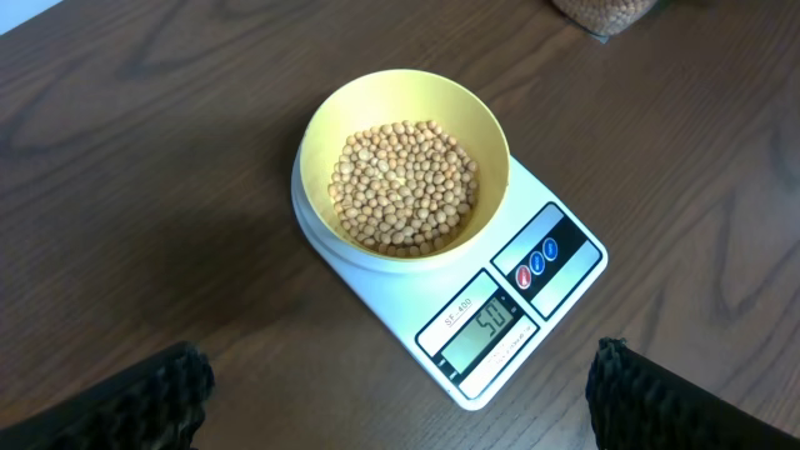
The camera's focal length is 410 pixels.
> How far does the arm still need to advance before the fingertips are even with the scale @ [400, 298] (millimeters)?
Roughly 149mm ahead of the tips.
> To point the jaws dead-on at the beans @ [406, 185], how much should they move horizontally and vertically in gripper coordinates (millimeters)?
Go 2mm right and 23mm down.
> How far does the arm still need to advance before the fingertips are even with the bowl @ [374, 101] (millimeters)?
Roughly 205mm ahead of the tips.
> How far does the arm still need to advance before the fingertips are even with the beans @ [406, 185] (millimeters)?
Roughly 186mm ahead of the tips.
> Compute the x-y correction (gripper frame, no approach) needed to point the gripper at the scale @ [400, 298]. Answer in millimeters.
Go 2mm left and 88mm down.
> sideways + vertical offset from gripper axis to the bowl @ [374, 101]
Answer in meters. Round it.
Shift 0.02m left and 0.03m up.
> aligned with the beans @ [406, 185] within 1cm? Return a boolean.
false
